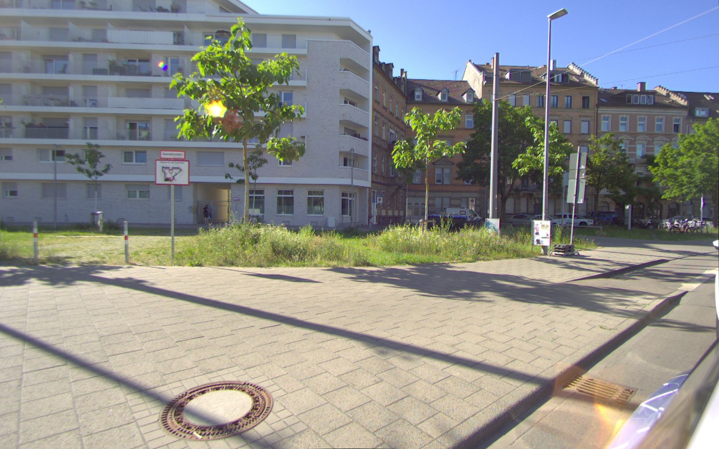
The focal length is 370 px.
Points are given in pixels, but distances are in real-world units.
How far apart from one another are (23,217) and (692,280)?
45967 mm

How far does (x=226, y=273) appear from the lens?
7.55 metres

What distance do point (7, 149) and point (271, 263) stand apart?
38.8 meters

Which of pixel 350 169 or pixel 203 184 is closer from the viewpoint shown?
pixel 350 169

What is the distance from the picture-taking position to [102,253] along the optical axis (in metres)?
10.1

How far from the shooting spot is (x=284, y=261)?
30.8 ft

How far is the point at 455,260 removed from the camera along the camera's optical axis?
10439 mm

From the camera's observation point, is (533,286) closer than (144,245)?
Yes

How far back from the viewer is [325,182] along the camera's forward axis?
112 ft

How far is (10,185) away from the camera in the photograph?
3404 cm

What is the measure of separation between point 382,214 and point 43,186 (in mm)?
32509

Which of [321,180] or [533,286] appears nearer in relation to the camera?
[533,286]

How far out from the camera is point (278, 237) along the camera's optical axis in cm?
1079

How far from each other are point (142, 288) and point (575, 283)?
8.56m

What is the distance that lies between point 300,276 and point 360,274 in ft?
4.21

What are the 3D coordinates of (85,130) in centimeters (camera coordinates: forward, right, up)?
(3288, -2376, 766)

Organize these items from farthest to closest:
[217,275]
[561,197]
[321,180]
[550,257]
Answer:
1. [561,197]
2. [321,180]
3. [550,257]
4. [217,275]

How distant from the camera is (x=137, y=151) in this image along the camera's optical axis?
111 ft

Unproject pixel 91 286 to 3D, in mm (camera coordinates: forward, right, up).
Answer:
(6135, -4346, -1046)

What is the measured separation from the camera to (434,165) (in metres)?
49.7

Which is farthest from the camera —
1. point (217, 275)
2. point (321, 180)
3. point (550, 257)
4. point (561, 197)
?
point (561, 197)

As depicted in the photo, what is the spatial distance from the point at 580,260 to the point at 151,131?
114ft

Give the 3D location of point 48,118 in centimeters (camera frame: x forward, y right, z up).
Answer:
(3412, -2811, 904)
